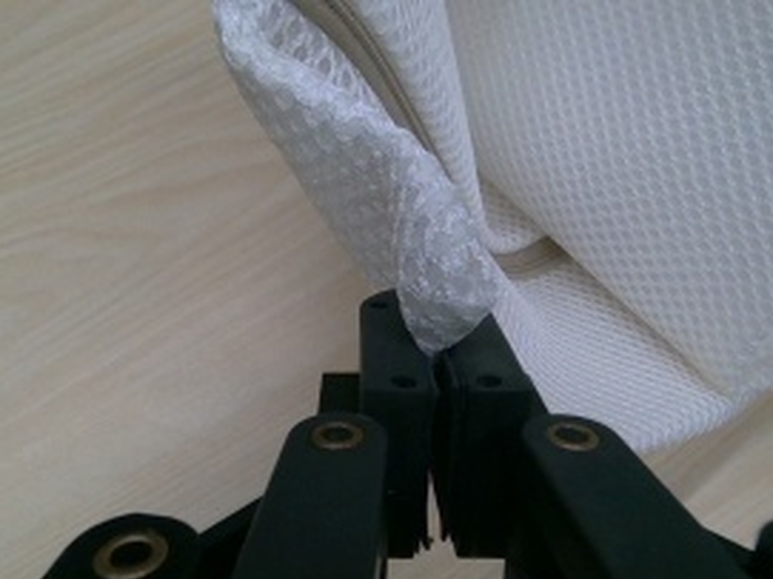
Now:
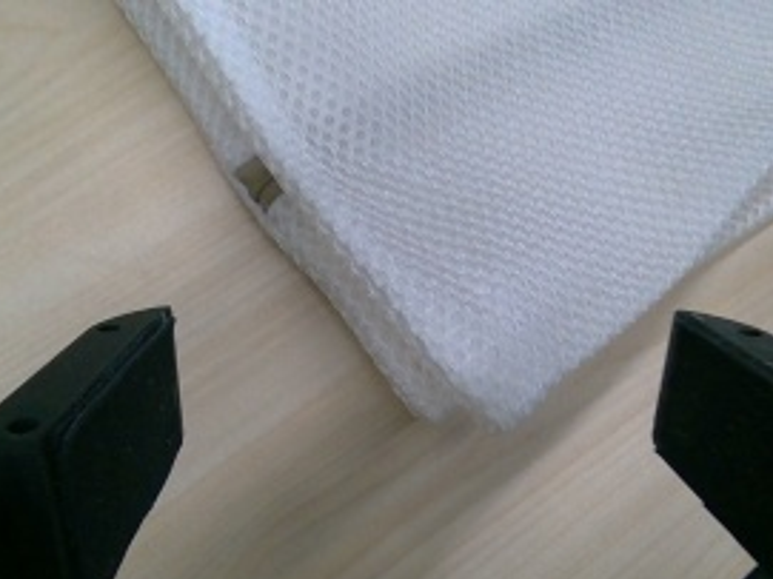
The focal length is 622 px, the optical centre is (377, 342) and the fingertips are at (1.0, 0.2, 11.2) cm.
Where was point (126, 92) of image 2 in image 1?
[211, 286]
